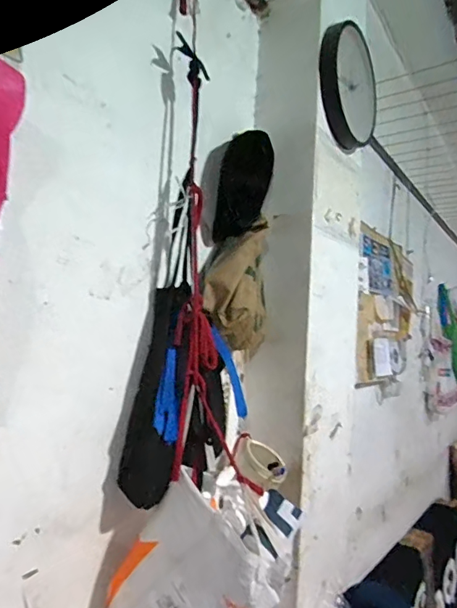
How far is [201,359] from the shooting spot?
0.828 m

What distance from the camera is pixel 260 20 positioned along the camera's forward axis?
1161mm

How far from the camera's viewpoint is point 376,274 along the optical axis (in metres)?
1.845

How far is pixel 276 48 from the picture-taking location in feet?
3.756

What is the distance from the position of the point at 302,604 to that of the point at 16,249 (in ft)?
3.164

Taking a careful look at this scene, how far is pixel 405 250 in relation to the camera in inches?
86.44

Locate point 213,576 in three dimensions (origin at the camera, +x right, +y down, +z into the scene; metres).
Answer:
(-0.022, 0.410, 0.688)

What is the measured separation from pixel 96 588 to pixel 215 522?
278mm

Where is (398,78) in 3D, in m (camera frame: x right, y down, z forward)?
(0.869, -1.153, 2.341)

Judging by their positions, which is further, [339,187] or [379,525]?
[379,525]

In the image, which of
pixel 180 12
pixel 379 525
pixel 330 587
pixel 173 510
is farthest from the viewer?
pixel 379 525

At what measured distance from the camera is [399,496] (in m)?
2.161

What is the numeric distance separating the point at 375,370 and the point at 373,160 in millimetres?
859

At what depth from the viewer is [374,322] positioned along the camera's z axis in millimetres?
1827

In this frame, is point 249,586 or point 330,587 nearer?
point 249,586

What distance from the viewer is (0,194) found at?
61.8 centimetres

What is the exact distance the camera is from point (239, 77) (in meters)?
1.128

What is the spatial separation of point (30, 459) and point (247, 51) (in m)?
1.038

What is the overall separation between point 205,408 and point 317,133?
0.693m

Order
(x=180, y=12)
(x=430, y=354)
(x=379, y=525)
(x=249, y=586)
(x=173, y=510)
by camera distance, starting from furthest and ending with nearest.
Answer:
(x=430, y=354) → (x=379, y=525) → (x=180, y=12) → (x=173, y=510) → (x=249, y=586)

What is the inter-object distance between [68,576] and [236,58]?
3.723 feet

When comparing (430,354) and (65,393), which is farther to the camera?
(430,354)

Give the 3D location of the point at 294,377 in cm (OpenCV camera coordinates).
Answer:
(15.0, 16.8, 104.2)
